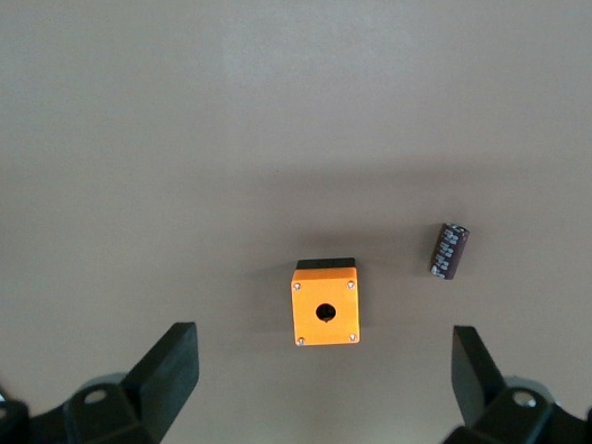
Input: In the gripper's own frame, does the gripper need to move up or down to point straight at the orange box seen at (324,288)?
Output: down
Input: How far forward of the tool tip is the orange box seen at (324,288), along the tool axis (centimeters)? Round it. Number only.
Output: 31
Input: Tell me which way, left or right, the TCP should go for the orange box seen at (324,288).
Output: left
